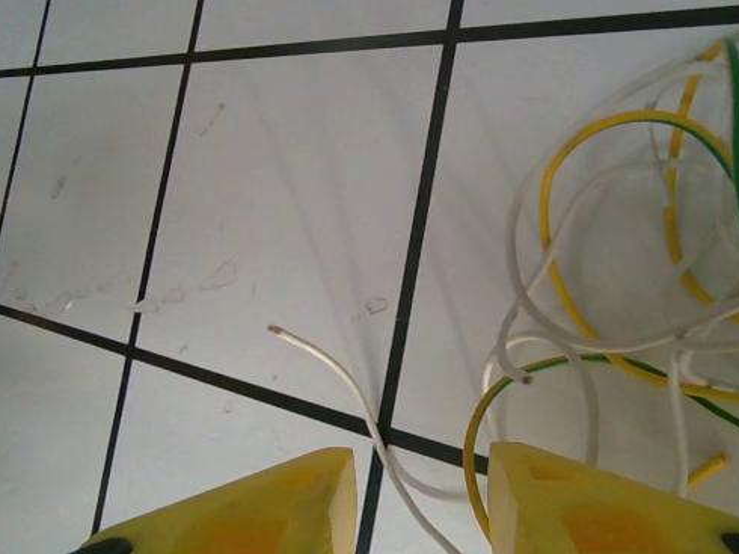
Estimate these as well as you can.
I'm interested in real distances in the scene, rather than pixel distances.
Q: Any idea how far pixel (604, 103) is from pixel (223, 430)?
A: It comes to 13.3 centimeters.
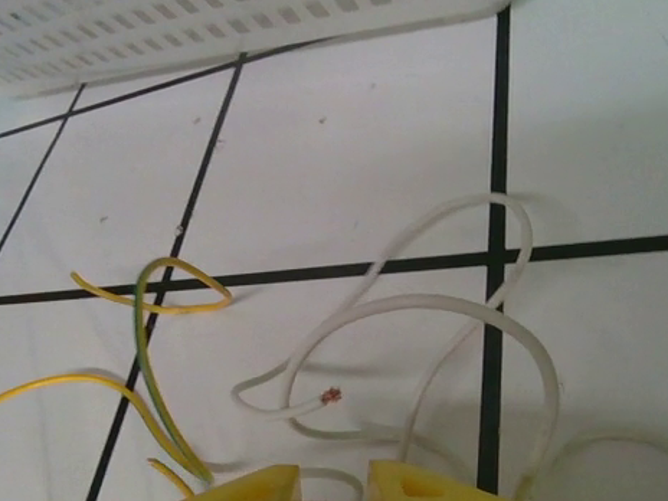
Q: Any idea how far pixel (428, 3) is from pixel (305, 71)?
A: It comes to 5.0 centimeters.
